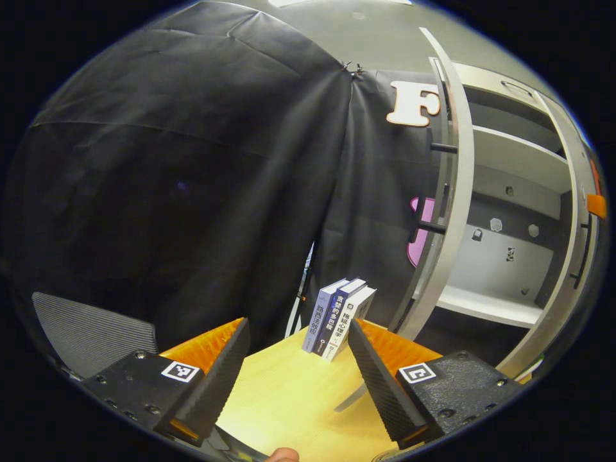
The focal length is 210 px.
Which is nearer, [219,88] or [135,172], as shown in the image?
[135,172]

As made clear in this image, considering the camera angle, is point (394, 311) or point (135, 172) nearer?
point (135, 172)

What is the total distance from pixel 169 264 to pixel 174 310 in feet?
0.490

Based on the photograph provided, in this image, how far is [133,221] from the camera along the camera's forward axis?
310mm

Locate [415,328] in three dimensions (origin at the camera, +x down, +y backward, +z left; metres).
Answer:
(0.100, -0.148, -0.098)

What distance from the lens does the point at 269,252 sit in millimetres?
643

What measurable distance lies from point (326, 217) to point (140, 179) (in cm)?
65.1

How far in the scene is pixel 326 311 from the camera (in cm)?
48.3

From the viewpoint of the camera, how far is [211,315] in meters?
0.497

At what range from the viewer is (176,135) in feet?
1.086

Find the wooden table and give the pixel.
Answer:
[289,397]

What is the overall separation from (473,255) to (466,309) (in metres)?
0.266

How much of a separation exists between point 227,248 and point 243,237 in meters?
0.056

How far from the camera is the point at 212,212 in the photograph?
455 millimetres

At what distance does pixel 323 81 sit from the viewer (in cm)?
64.8

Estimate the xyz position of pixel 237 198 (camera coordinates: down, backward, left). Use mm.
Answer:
(-96, -500, 182)

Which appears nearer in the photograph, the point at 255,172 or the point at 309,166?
the point at 255,172

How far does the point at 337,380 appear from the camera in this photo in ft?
1.352
